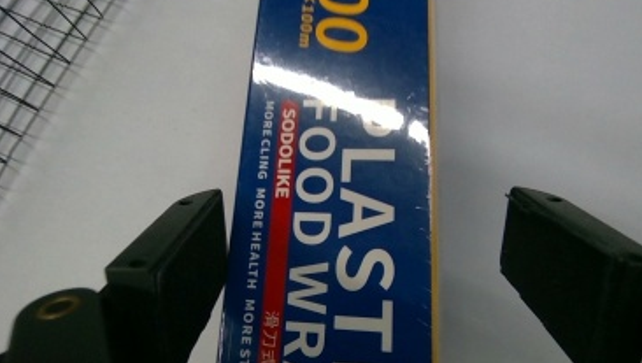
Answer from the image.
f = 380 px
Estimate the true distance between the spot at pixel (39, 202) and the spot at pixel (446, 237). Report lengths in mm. 175 mm
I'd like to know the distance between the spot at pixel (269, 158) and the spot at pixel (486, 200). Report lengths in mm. 91 mm
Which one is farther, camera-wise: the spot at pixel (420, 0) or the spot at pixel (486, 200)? the spot at pixel (486, 200)
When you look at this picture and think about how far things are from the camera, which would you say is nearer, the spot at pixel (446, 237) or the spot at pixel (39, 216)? the spot at pixel (446, 237)
